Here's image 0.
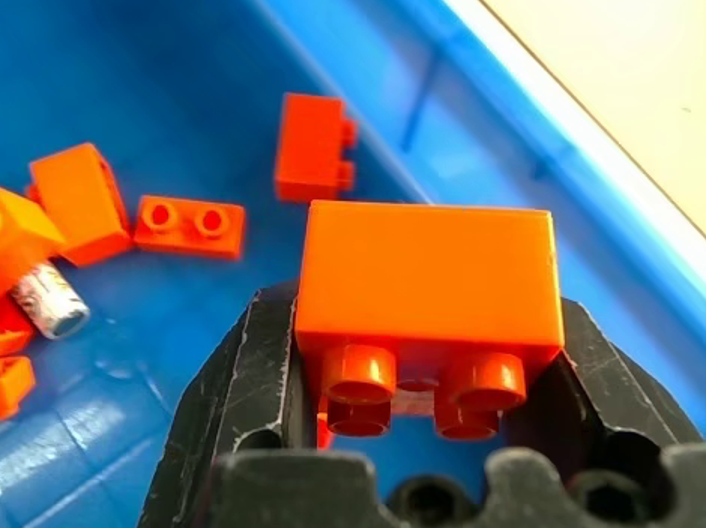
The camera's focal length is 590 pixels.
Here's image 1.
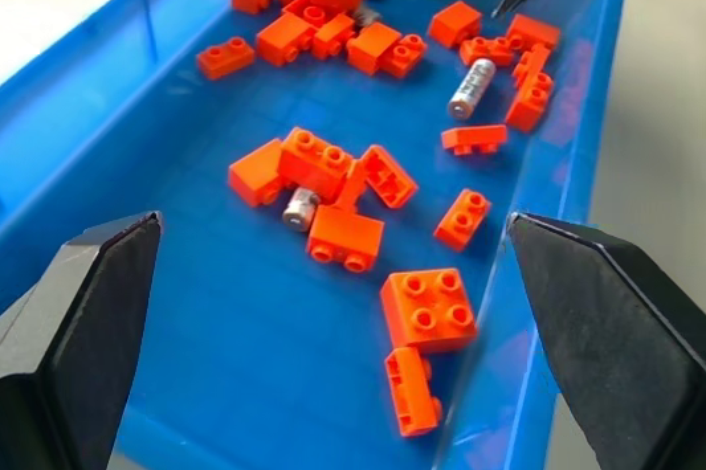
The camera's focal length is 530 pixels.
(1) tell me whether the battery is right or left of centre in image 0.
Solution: Left
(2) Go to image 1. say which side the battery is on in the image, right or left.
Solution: Right
